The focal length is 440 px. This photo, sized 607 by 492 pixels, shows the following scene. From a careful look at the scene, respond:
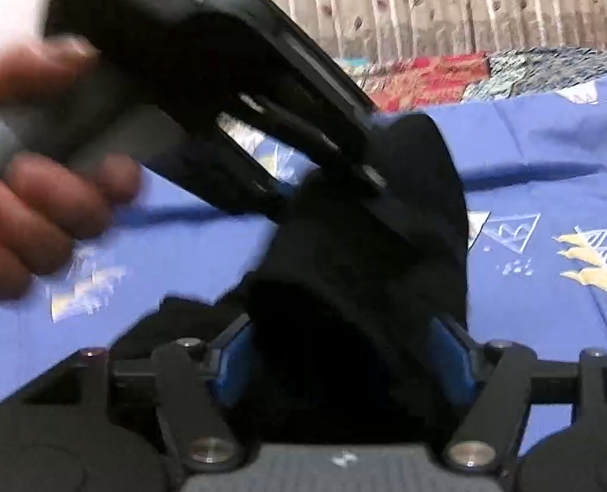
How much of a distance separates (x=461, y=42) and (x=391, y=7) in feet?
0.805

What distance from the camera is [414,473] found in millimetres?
53

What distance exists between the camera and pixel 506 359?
8.3 centimetres

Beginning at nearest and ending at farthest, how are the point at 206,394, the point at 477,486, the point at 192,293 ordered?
the point at 477,486 < the point at 206,394 < the point at 192,293

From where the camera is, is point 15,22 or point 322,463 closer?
point 322,463

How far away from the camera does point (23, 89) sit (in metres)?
0.133

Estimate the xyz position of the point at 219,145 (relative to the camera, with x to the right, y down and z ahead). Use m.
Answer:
(-0.040, -0.048, 0.205)

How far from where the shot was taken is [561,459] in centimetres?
5.0

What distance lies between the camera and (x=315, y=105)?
153 mm

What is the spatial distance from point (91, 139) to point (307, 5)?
4.381ft

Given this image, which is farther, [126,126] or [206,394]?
[126,126]

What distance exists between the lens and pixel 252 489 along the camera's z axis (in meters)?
0.051

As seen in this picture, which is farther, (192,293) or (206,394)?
(192,293)

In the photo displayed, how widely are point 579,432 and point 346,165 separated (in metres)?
0.136

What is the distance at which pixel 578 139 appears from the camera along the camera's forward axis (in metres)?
0.543

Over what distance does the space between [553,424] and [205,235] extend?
521mm

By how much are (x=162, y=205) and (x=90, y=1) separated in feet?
2.040

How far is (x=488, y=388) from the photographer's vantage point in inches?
2.85

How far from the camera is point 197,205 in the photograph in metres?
0.696

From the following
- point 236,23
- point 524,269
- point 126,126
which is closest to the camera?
point 236,23

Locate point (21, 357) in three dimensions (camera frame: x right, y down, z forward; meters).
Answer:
(-0.303, 0.122, 0.392)

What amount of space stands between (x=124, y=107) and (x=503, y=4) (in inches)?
53.87

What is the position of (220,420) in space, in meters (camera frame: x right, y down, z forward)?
(-0.014, 0.028, 0.067)
